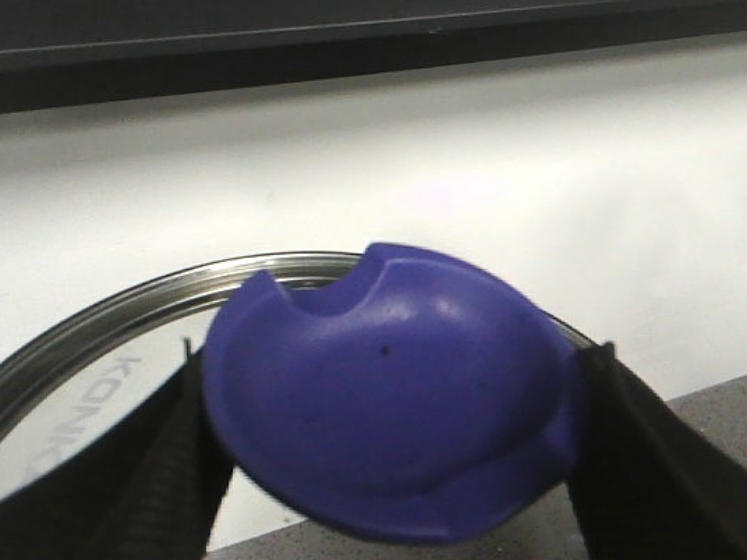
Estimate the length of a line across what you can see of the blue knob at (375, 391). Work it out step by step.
Physical size: about 5.6 cm
Opposite edges: (204, 376), (582, 410)
Size in pixels = sqrt((582 - 204)^2 + (410 - 376)^2) = 380 px
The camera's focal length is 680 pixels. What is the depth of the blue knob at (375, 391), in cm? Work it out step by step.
Depth = focal length * physical size / size in pixels = 680 * 5.6 / 380 = 10.0 cm
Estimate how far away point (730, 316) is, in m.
0.532
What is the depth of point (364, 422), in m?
0.107
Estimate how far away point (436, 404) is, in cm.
11.1
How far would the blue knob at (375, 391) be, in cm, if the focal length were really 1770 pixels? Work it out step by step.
Depth = focal length * physical size / size in pixels = 1770 * 5.6 / 380 = 26.1 cm
